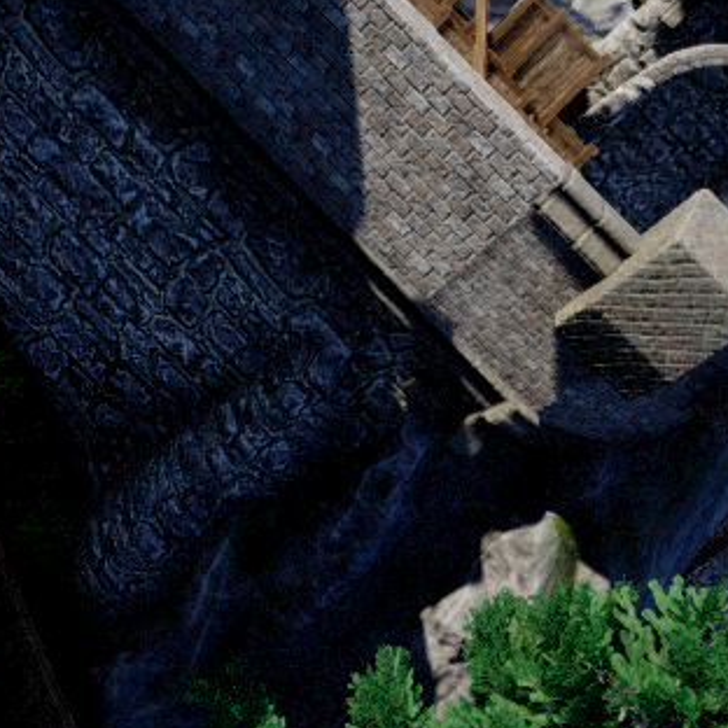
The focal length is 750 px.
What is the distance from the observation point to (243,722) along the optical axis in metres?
8.28

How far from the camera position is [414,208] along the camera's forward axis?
32.7 ft

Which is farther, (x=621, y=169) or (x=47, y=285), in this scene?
(x=621, y=169)

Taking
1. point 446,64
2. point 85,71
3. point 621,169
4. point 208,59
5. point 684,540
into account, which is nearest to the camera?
point 446,64

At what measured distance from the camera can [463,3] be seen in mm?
64575

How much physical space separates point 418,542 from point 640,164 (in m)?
10.1

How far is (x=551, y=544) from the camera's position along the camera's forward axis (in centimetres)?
1187

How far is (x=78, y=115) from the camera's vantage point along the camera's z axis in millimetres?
11331

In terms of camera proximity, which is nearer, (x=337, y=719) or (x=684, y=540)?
(x=337, y=719)

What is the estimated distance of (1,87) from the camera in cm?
1152

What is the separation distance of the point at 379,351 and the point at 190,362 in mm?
3403

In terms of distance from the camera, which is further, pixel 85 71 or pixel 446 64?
pixel 85 71

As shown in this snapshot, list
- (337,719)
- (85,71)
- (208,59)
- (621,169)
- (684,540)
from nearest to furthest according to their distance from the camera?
(208,59)
(85,71)
(337,719)
(684,540)
(621,169)

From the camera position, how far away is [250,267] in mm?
11571

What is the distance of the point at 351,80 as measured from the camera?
9494 millimetres

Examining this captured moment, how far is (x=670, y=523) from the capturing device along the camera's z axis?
13850 mm

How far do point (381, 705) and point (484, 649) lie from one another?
122 centimetres

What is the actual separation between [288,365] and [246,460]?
170 centimetres

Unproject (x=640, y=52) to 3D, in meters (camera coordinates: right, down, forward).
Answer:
(4.59, -5.27, 12.62)

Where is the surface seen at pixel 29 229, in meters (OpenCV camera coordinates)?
(-5.90, -2.38, 12.50)

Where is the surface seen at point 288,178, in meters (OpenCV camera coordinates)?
(-1.10, -2.63, 10.27)

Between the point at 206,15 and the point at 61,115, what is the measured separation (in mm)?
3340

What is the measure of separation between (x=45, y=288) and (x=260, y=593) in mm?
6499
